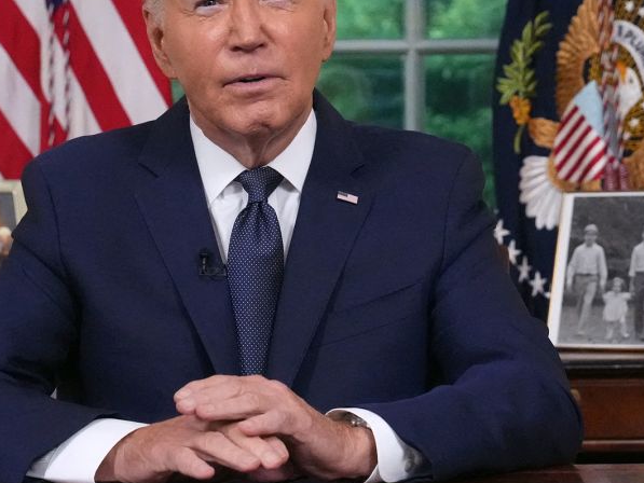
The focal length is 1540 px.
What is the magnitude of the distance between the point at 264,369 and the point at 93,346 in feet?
0.80

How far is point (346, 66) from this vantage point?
4.35 m

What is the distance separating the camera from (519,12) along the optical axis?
3.87 m

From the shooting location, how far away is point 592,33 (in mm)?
3799

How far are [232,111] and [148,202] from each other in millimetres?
172

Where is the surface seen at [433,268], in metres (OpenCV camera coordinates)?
(0.15, 0.04, 2.11)

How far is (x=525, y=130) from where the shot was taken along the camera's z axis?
12.7 feet

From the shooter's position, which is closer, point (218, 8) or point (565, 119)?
point (218, 8)

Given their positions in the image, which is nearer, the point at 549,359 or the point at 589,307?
the point at 549,359

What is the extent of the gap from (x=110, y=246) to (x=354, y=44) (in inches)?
91.1

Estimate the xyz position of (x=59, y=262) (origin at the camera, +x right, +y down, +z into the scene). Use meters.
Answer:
(-0.36, 0.03, 2.10)

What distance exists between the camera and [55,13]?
3.81 metres

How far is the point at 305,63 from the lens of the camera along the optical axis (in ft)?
7.10

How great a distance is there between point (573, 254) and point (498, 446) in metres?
1.77

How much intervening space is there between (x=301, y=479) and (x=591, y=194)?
195 cm

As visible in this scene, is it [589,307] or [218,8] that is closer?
[218,8]

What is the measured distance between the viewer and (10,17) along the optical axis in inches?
151

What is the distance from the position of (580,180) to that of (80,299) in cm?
195

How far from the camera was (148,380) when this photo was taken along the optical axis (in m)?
2.06

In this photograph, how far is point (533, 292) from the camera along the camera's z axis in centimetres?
380

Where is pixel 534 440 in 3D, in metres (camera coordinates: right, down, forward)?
(0.25, 0.24, 1.84)
